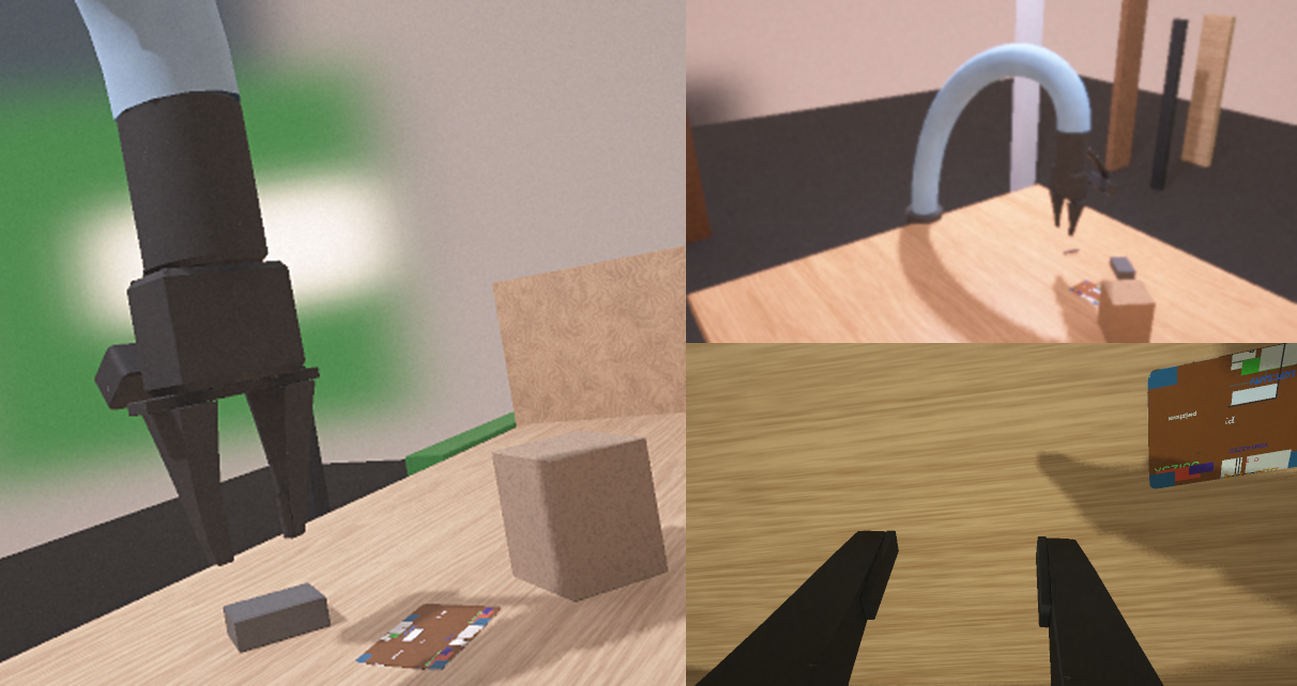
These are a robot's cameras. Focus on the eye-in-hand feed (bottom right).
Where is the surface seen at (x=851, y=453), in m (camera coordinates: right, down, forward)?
(-0.062, -0.027, 0.190)

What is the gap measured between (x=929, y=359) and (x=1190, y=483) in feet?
0.40

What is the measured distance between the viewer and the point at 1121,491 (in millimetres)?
193

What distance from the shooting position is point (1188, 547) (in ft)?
0.69

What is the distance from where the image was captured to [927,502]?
0.667 ft

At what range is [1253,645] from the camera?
25.3cm

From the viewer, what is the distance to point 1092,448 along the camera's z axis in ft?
0.59

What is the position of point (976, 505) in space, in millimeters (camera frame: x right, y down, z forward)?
(-7, -5, 202)

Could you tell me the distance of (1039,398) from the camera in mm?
170

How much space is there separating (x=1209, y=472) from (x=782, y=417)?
18.3 centimetres

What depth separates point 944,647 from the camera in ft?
0.89

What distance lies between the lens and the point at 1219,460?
0.18m

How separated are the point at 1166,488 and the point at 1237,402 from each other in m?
0.04

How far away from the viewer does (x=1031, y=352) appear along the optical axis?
159 mm

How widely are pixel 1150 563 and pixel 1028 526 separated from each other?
0.07 metres

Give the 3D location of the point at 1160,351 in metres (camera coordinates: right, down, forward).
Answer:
(0.062, -0.059, 0.156)

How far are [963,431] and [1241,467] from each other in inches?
4.71
